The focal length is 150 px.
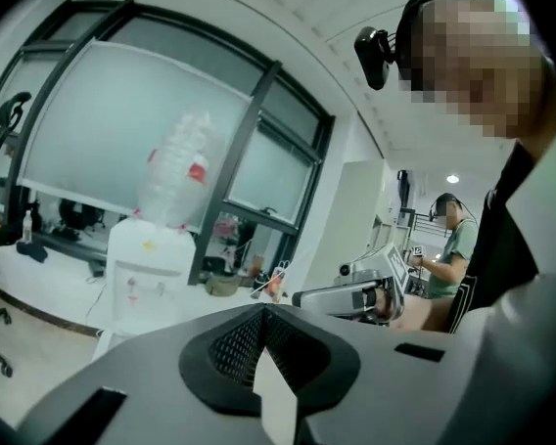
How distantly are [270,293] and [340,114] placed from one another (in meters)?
2.19

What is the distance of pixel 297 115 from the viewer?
142.4cm

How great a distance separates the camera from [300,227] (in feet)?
5.09

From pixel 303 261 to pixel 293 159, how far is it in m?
1.03

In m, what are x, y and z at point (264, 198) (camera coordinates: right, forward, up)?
(-0.120, 1.339, 0.226)

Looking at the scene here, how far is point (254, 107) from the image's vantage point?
1.09m

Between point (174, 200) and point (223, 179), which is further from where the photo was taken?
point (223, 179)

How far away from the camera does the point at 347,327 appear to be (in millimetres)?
64

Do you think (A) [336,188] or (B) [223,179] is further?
(A) [336,188]

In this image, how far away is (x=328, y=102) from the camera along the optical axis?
1.44 meters

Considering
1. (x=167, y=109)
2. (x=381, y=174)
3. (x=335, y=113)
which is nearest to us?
(x=167, y=109)

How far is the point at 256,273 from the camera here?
1576 millimetres

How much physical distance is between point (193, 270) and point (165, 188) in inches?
30.70

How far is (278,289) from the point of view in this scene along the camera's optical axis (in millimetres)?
1269

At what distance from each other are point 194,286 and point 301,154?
1.60m

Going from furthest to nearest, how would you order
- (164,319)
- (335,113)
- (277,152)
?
(335,113)
(277,152)
(164,319)

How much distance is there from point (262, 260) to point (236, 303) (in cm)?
64.8

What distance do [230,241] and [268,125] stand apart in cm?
111.9

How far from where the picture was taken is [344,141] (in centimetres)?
144.7

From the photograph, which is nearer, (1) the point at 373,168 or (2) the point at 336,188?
(1) the point at 373,168

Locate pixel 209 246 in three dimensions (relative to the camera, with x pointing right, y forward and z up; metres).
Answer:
(-0.608, 1.224, -0.218)

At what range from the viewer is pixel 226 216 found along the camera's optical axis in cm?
123.1

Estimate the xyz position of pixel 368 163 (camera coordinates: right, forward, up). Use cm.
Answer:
(80.9, 118.1, 52.3)
